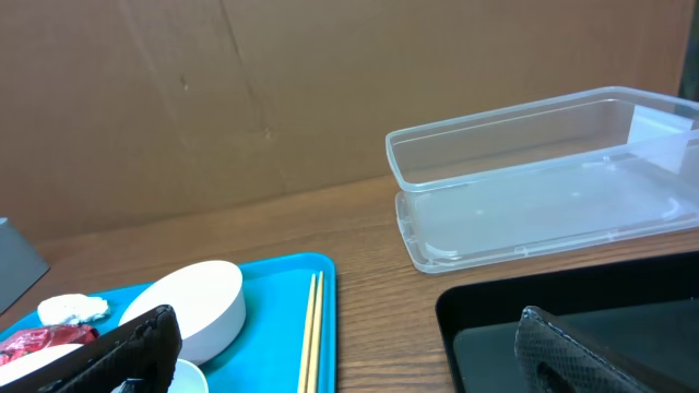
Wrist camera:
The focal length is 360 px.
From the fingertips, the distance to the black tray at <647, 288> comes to thirty-one centimetres.
